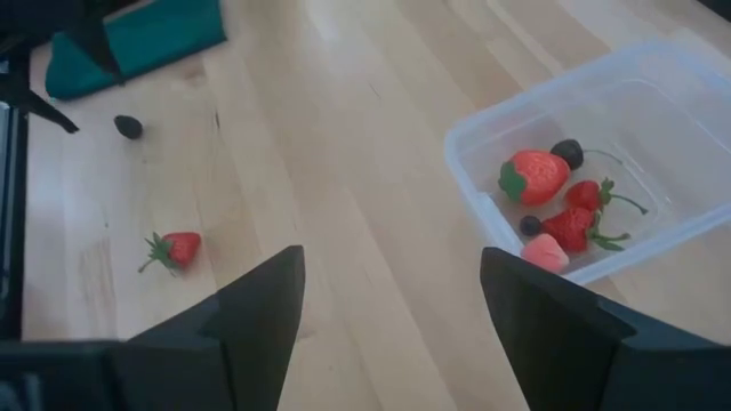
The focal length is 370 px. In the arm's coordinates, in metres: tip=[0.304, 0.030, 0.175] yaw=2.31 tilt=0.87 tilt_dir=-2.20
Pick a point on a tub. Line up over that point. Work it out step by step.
Tub: pixel (640, 148)
Spot straight below the gripper: (436, 346)
Gap right in the picture ~ 0.178 m
Gap up in the picture ~ 0.148 m
Picture right, in the arm's axes = (cos(yaw), sin(yaw)) = (cos(2.31), sin(2.31)) = (-0.674, 0.739)
Picture up, in the arm's axes = (-sin(yaw), cos(yaw)) = (-0.739, -0.674)
Move = gap right * picture right + gap up * picture up = 0.178 * (-0.674, 0.739) + 0.148 * (-0.739, -0.674) = (-0.229, 0.032) m
Goal = tip + move = (0.304, 0.030) + (-0.229, 0.032) = (0.075, 0.062) m
Distance to move = sqrt((-0.229)**2 + 0.032**2) = 0.231 m
Lined up already (within 0.02 m)? 0.231 >= 0.02, so no
